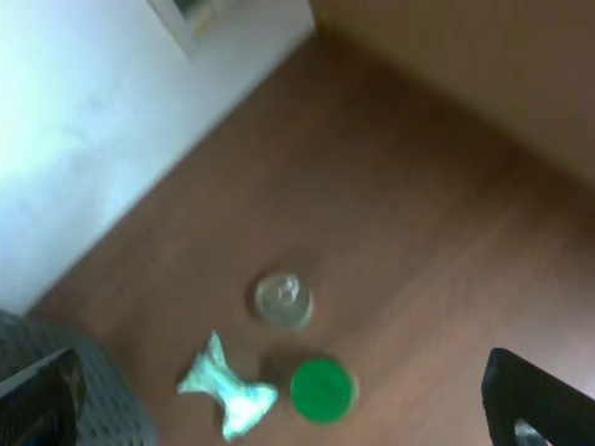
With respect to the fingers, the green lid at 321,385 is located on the right.
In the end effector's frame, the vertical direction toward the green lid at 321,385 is down.
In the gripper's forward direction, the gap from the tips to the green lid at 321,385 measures 25.2 cm.
